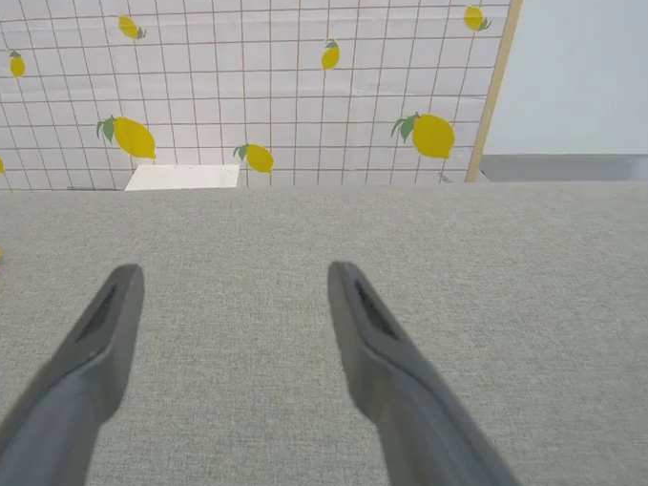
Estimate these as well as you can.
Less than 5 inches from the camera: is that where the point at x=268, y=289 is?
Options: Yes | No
No
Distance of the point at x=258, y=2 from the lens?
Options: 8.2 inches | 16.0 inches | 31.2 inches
31.2 inches
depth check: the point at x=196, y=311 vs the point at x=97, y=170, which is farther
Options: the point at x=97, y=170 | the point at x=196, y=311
the point at x=97, y=170
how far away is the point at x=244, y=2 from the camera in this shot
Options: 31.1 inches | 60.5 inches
31.1 inches
